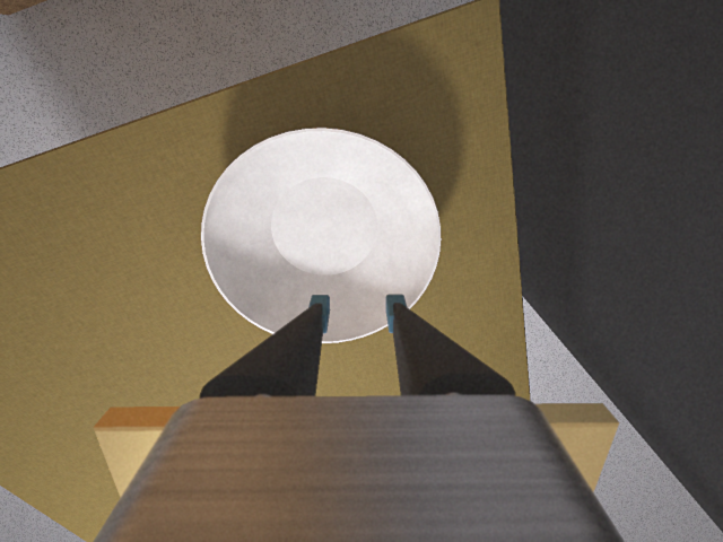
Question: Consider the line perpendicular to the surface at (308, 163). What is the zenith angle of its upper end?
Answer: Around 33 deg

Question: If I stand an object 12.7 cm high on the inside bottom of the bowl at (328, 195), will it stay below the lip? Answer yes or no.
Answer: No

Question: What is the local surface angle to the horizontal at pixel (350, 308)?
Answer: Around 44 deg

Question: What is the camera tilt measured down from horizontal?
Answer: Around 60 deg

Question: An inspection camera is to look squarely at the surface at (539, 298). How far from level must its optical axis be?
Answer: Around 0 deg

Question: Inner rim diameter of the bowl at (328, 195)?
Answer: Around 24.3 cm

